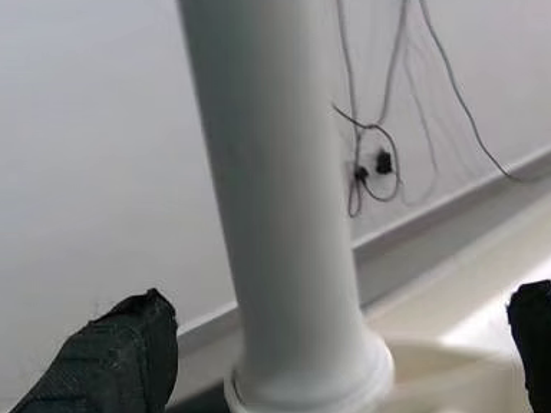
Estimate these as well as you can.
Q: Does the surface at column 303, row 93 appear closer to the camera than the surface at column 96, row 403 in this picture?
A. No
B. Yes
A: A. No
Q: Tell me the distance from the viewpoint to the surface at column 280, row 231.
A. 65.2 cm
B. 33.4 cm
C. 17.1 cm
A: C. 17.1 cm
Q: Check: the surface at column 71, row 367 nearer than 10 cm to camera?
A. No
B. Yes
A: B. Yes
